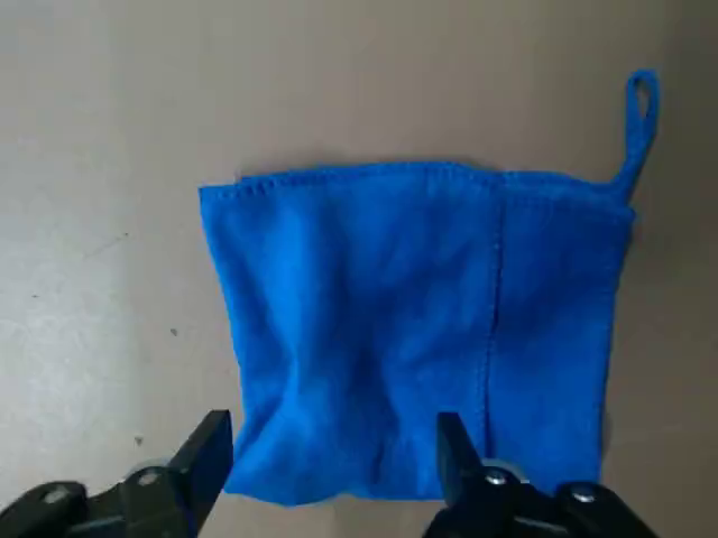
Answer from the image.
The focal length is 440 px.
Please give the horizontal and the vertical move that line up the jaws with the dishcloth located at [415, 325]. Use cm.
I'd say 3.2 cm to the right and 2.8 cm up.
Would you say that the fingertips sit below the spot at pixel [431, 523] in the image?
No.
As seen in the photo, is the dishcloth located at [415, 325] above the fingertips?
Yes.
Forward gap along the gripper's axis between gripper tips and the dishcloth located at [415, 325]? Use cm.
The dishcloth located at [415, 325] is 3.3 cm ahead.
